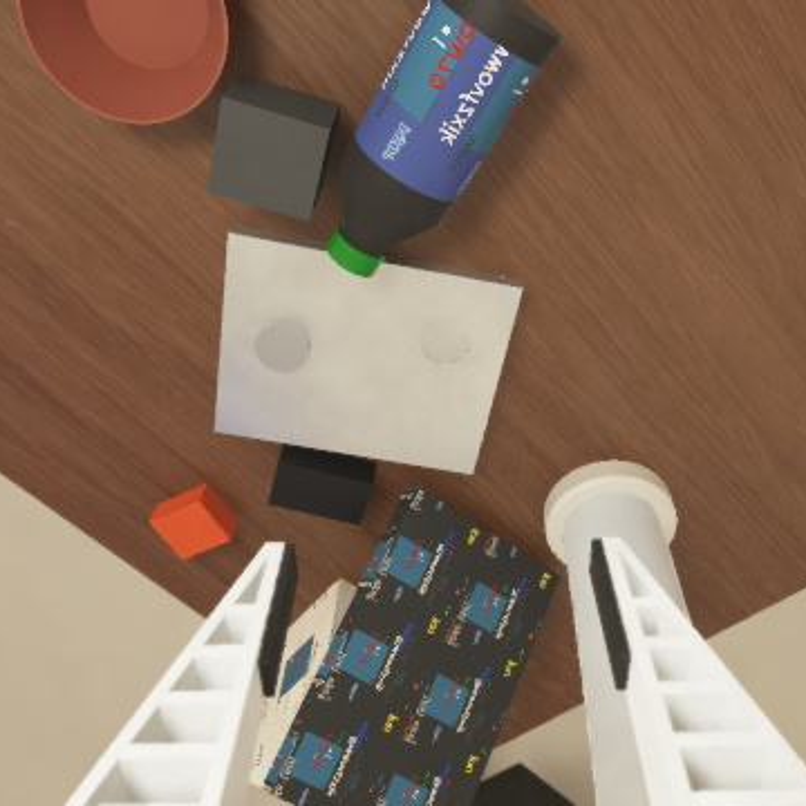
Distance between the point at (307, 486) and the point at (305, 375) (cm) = 8.0
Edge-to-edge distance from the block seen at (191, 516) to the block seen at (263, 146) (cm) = 22.7
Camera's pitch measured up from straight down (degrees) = 33
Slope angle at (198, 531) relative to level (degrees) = 0
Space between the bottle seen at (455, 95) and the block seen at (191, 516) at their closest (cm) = 21.3
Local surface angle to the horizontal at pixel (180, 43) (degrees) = 0
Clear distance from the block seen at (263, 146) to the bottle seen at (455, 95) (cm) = 0.8
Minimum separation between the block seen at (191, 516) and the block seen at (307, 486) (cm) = 4.2
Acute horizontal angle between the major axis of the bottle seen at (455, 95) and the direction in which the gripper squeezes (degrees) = 58
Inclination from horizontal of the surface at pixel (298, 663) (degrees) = 90
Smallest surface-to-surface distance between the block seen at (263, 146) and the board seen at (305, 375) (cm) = 3.1
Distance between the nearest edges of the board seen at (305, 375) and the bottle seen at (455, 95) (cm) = 0.6
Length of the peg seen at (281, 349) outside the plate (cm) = 0.8
